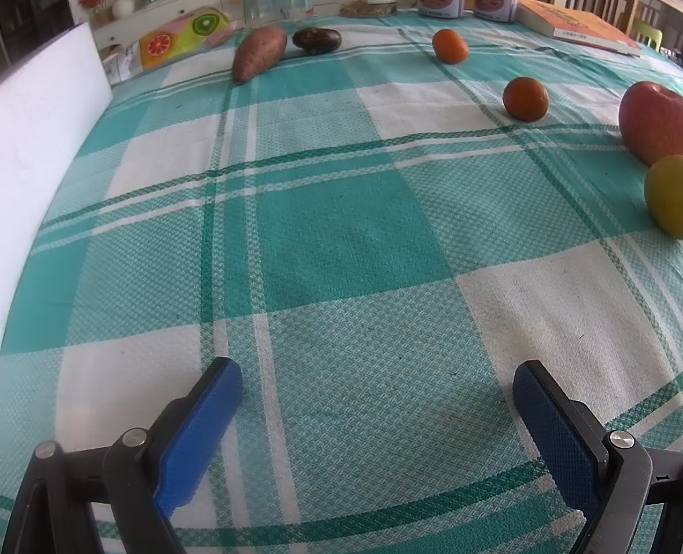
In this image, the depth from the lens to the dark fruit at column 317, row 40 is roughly 273 millimetres.
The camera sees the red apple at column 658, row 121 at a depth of 143 millimetres.
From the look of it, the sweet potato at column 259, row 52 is 253 millimetres from the camera.
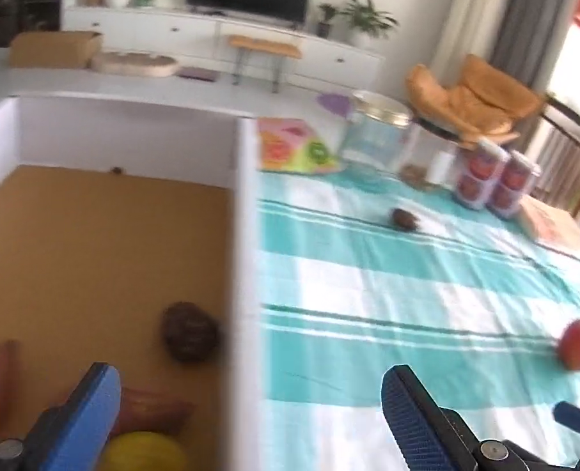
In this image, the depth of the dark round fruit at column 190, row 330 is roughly 268 millimetres.
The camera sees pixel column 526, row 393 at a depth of 346 millimetres.
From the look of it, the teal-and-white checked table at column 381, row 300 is 401 millimetres from the camera.
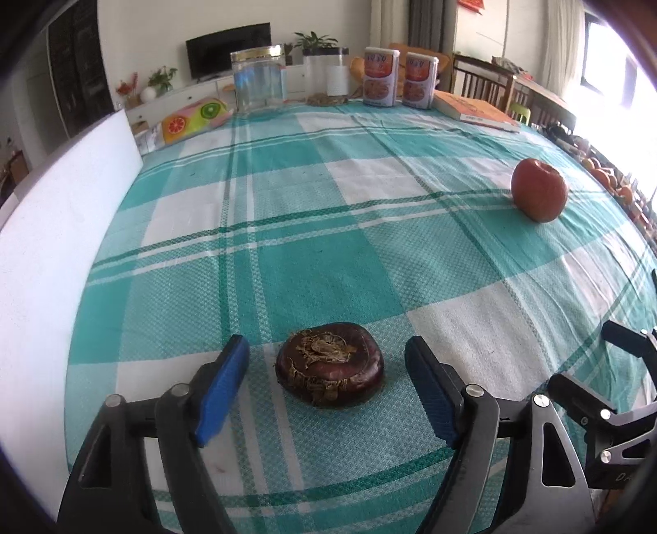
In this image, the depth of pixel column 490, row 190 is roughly 217 millimetres.
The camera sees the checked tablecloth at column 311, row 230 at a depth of 176 millimetres.
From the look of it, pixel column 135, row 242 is 175 millimetres from the camera.
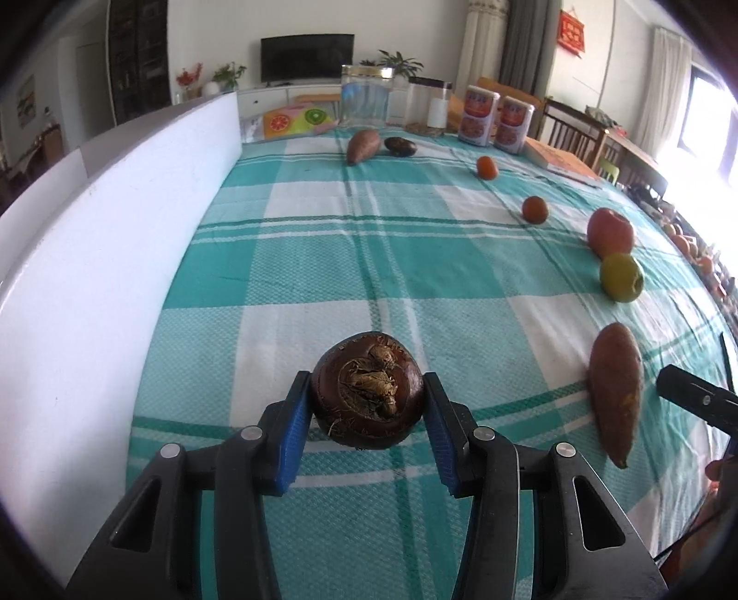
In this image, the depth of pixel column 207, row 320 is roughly 155 millimetres.
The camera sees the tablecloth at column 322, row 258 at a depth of 200 millimetres.
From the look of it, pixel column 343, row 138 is 396 millimetres from the camera.
